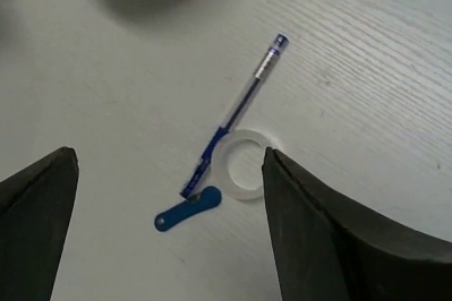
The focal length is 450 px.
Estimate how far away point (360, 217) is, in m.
0.088
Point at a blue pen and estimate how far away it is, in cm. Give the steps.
Position in the image: (274, 52)
Endpoints: (186, 198), (282, 35)
Size in pixels = sqrt((282 - 186)**2 + (198 - 35)**2) = 189 px
True size ~ 14.8 cm
Depth = focal length * true size / size in pixels = 450 * 14.8 / 189 = 35.2 cm
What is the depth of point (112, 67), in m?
0.404
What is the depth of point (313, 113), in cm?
32.5
